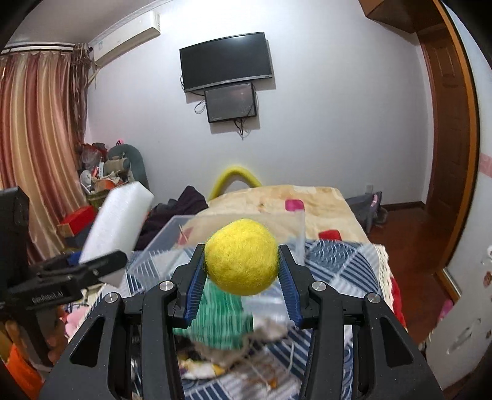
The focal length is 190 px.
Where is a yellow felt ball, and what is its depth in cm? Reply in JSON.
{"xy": [241, 257], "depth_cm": 10.2}
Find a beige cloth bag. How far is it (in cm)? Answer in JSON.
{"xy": [271, 331], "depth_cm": 18.3}
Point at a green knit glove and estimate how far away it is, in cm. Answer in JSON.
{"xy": [221, 323], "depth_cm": 15.2}
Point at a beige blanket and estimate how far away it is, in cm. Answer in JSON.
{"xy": [327, 209], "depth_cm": 75.8}
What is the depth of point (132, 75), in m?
1.31
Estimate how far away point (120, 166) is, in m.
1.51
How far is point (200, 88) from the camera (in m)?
1.30
